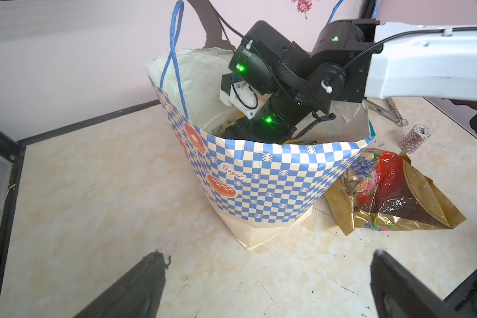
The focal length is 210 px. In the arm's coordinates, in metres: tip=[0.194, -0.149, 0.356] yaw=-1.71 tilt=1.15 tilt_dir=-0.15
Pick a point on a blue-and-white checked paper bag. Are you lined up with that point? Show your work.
Blue-and-white checked paper bag: at (262, 182)
Spot straight below the gripper: (261, 311)
Error right in the image ≈ 0.001 m
Error up in the image ≈ 0.115 m
Image right, in the arm's axes = (cos(yaw), sin(yaw)) = (cos(-1.71), sin(-1.71)) = (-0.139, -0.990)
Image up, in the arm's axes = (-sin(yaw), cos(yaw)) = (0.990, -0.139)
Move = error right × image right + error up × image up = 0.001 × (-0.139, -0.990) + 0.115 × (0.990, -0.139) = (0.114, -0.017) m
Goal = tip + move = (0.194, -0.149) + (0.114, -0.017) = (0.308, -0.166) m
Length of the move = √(0.114² + (-0.017)²) = 0.115 m
Lined up (within 0.02 m)? 0.115 ≥ 0.02, so no
